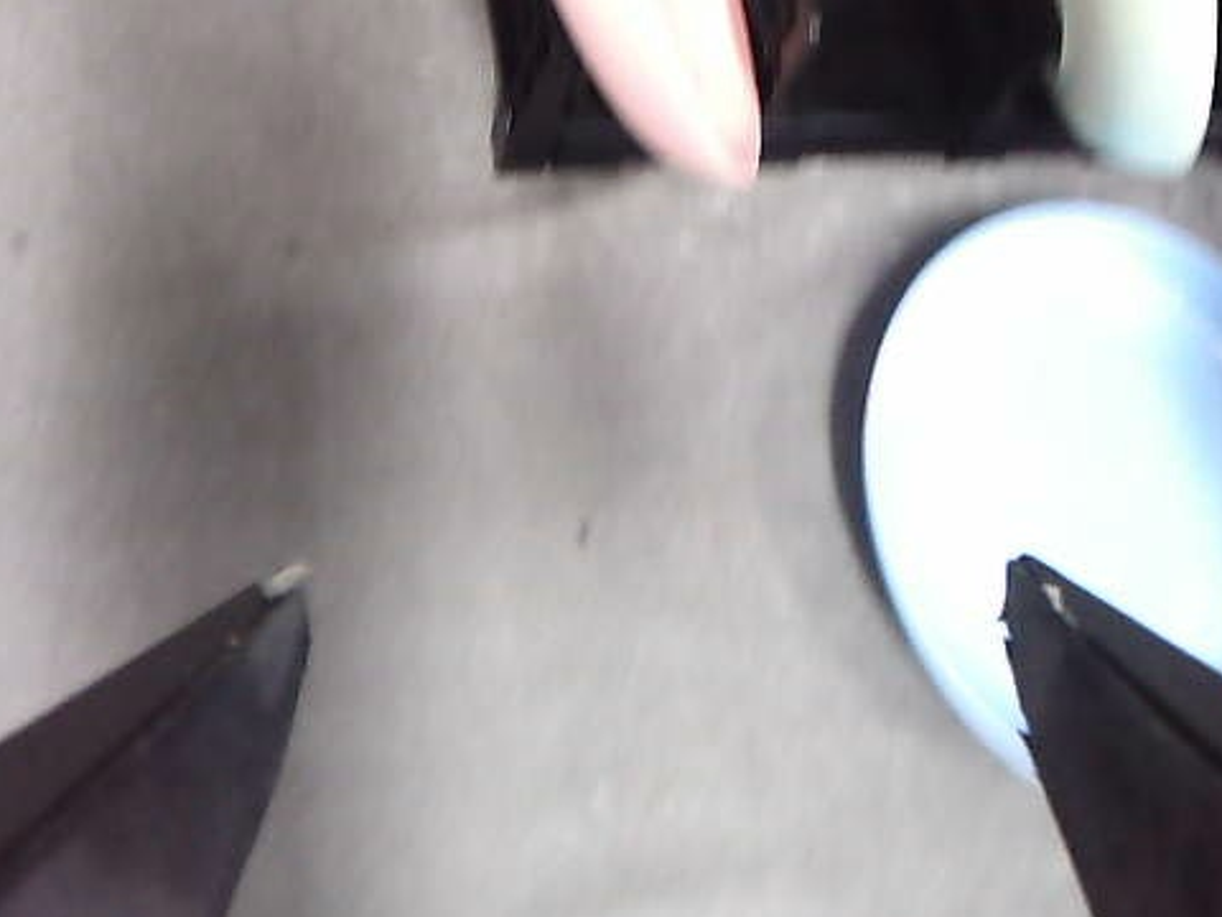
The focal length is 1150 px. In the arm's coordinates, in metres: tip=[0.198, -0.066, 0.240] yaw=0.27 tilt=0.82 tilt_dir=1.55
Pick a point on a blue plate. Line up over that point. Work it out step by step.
Blue plate: at (1093, 406)
Spot straight below the gripper: (427, 742)
Offset right in the image: about 0.230 m
Offset up in the image: about 0.119 m
Image right, in the arm's axes = (cos(yaw), sin(yaw)) = (cos(0.27), sin(0.27)) = (0.964, 0.267)
Image up, in the arm's axes = (-sin(yaw), cos(yaw)) = (-0.267, 0.964)
Move = offset right * image right + offset up * image up = 0.230 * (0.964, 0.267) + 0.119 * (-0.267, 0.964) = (0.190, 0.176) m
New position = tip + move = (0.198, -0.066) + (0.190, 0.176) = (0.388, 0.110) m
Distance to move = sqrt(0.190^2 + 0.176^2) = 0.259 m
Already lined up (within 0.02 m)? 0.259 >= 0.02, so no
